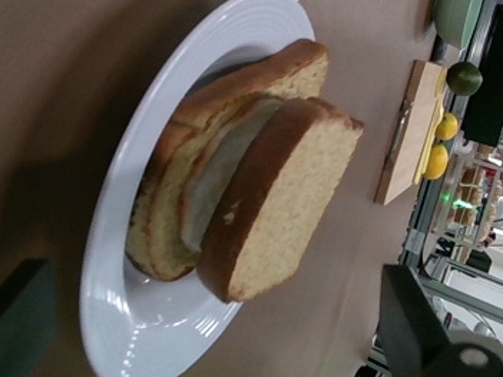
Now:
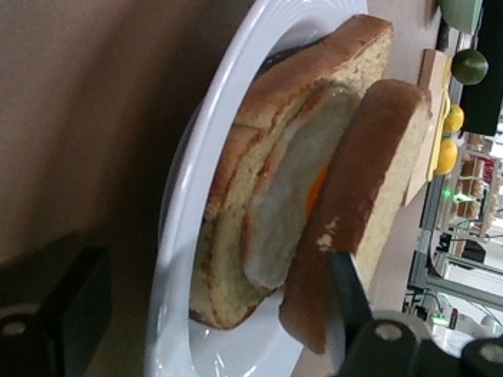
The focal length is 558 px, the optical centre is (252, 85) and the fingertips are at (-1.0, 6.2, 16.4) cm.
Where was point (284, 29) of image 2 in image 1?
[222, 52]
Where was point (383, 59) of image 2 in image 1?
[320, 77]
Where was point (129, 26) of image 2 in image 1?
[96, 45]
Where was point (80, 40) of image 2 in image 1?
[54, 56]
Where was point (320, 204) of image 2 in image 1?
[229, 189]
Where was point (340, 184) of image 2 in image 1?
[245, 175]
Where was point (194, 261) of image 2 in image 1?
[130, 222]
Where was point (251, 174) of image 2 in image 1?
[187, 162]
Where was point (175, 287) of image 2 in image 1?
[110, 239]
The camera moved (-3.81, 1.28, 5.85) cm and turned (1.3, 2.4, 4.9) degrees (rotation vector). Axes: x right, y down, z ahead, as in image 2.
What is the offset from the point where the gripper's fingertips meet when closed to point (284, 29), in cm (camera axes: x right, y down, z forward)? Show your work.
In image 1: (222, 52)
Lens distortion: small
Without the rotation = (222, 52) rotated by (-1.3, -2.4, -4.9) degrees = (196, 68)
Parallax in x = 196 - 284 = -88 px
Pixels from centre = 196 - 252 = -56 px
Depth = (focal length × move right - pixels from centre × move ahead) / parallax = (558 × (-3.81) - (-56) × 5.85) / (-88) = (-2125.98 - (-327.6)) / (-88) = -1798.38 / (-88) = 20.4 cm
Right of the camera = (x - centre x) × depth / focal length = (284 - 252) × 20.4 / 558 = 1.2 cm
Down from the camera = (y - centre y) × depth / focal length = (29 - 85) × 20.4 / 558 = -2.0 cm
From the fingertips = (right, down, depth) - fingertips = (1.2, -2.0, 20.4) - (-1.0, 6.2, 16.4) = (2.2, -8.2, 4.0) cm
Would the fingertips close on that exact spot? no
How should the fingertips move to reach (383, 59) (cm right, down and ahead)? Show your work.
In image 1: (320, 77)
Lens distortion: small
Without the rotation = (320, 77) rotated by (-1.3, -2.4, -4.9) degrees = (296, 85)
Parallax in x = 296 - 383 = -87 px
Pixels from centre = 296 - 252 = 44 px
Depth = (focal length × move right - pixels from centre × move ahead) / parallax = (558 × (-3.81) - 44 × 5.85) / (-87) = (-2125.98 - 257.4) / (-87) = -2383.38 / (-87) = 27.4 cm
Right of the camera = (x - centre x) × depth / focal length = (383 - 252) × 27.4 / 558 = 6.4 cm
Down from the camera = (y - centre y) × depth / focal length = (59 - 85) × 27.4 / 558 = -1.3 cm
From the fingertips = (right, down, depth) - fingertips = (6.4, -1.3, 27.4) - (-1.0, 6.2, 16.4) = (7.4, -7.5, 11.0) cm
Would the fingertips close on that exact spot? no
